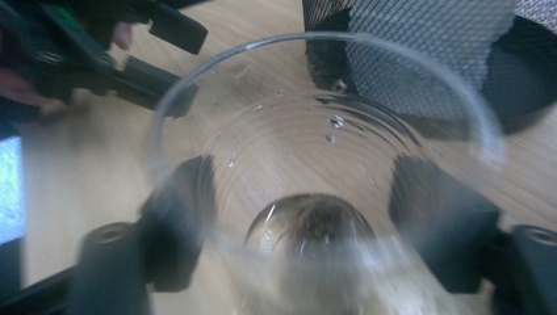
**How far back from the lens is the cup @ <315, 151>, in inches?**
Approximately 6.9 in.

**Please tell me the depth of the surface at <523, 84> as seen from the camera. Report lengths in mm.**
Approximately 198 mm.

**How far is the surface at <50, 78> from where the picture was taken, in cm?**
Approximately 12.8 cm.

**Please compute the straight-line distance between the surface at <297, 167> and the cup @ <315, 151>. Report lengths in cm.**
Approximately 1.5 cm.

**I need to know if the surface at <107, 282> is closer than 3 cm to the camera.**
No.

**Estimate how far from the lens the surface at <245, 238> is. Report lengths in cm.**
Approximately 13.2 cm.

